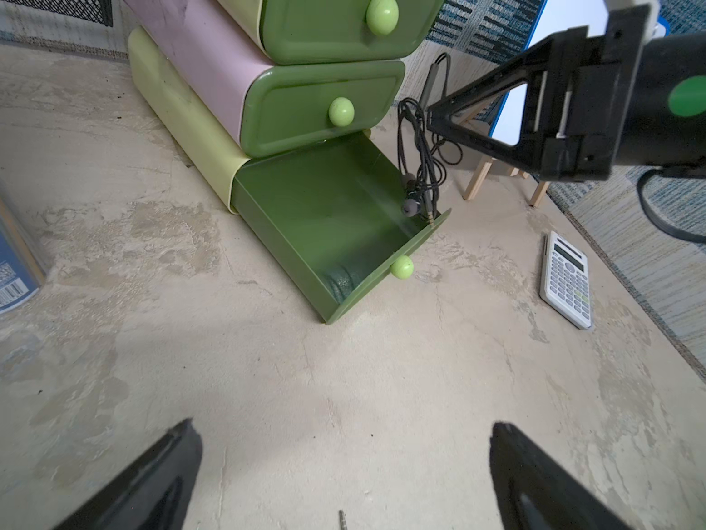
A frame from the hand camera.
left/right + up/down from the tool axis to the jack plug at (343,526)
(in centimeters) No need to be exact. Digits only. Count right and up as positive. (+0, -16)
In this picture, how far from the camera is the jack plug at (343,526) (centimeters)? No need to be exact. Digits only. 21
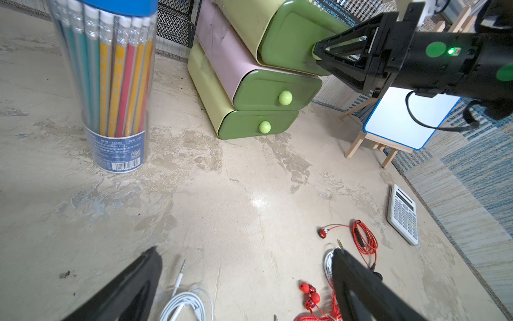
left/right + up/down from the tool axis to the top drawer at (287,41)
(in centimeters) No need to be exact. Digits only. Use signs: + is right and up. (+5, +11)
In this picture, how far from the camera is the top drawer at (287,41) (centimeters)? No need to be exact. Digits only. 24
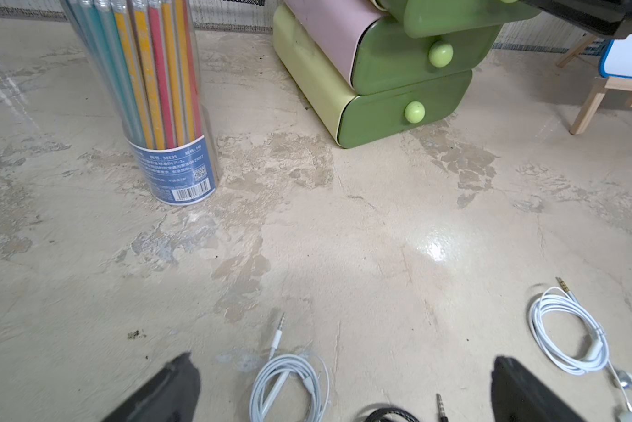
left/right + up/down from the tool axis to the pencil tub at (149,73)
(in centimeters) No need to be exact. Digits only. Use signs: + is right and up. (-13, +7)
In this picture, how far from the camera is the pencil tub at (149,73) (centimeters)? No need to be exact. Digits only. 20
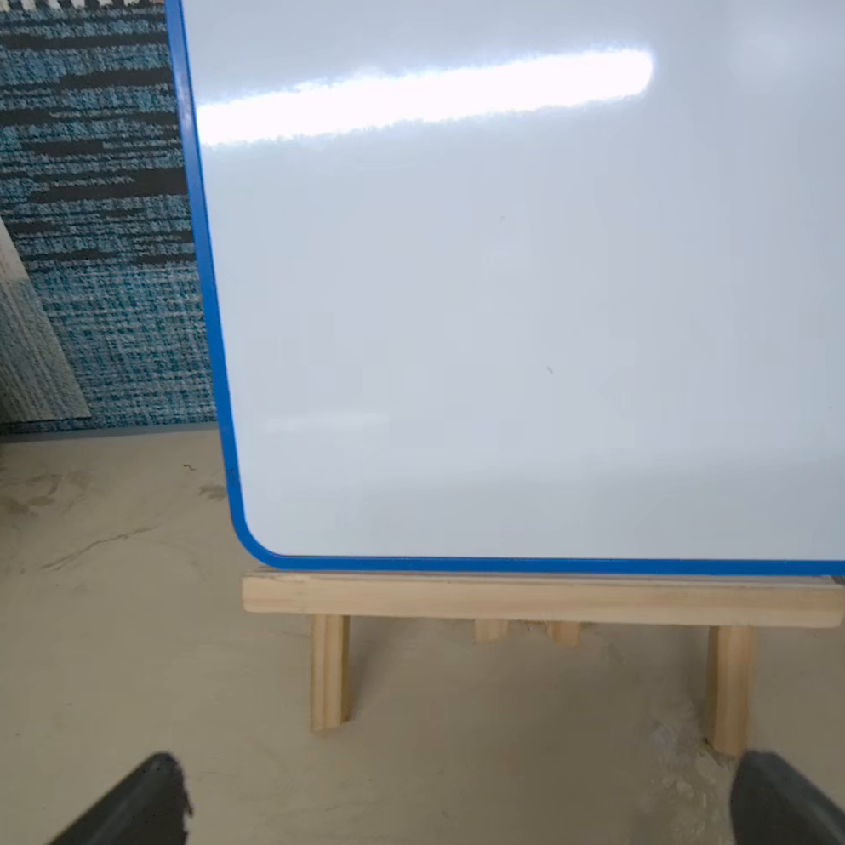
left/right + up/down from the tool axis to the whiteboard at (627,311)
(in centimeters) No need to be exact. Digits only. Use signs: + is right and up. (+6, +4)
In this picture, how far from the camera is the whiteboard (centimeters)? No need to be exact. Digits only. 20
